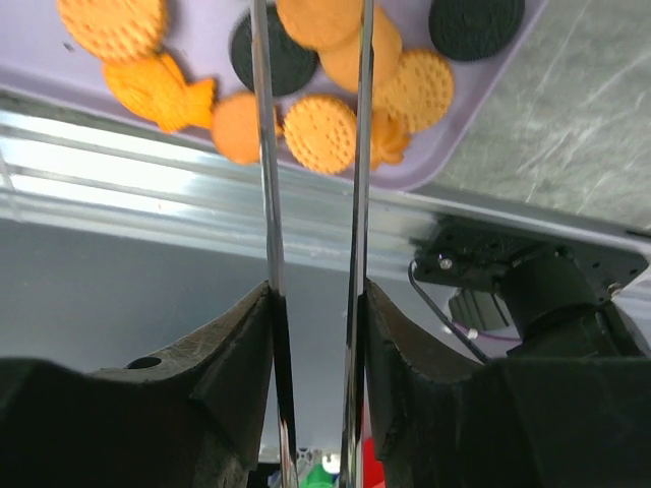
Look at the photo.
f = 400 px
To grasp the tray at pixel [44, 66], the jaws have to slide left.
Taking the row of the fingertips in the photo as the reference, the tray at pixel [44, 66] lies above it.
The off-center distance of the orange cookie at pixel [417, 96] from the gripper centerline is 5.2 cm to the right.
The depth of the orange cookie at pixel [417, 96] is 22.4 cm.
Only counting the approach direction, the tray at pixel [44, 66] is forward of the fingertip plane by 12.9 cm.
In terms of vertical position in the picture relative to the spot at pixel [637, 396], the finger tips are further up.
